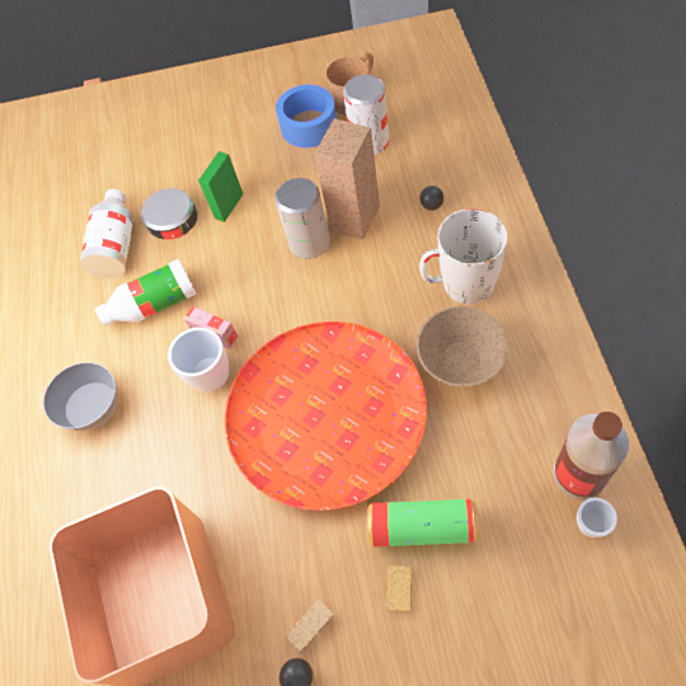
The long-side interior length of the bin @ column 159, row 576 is 17 centimeters.
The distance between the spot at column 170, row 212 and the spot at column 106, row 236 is 11 centimeters.
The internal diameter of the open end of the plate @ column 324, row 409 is 27 centimeters.
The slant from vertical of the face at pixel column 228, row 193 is 0°.
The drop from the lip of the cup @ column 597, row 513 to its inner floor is 3 centimeters.
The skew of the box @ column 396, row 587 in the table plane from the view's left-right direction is 85°.
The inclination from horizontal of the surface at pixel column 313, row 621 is 0°.
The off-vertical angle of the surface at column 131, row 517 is 0°.
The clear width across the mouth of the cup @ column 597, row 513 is 4 centimeters.
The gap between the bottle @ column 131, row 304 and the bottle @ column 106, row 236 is 4 centimeters.
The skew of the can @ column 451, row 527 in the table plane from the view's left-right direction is 0°.
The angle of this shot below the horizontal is 61°.
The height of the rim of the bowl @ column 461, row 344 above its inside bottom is 4 centimeters.
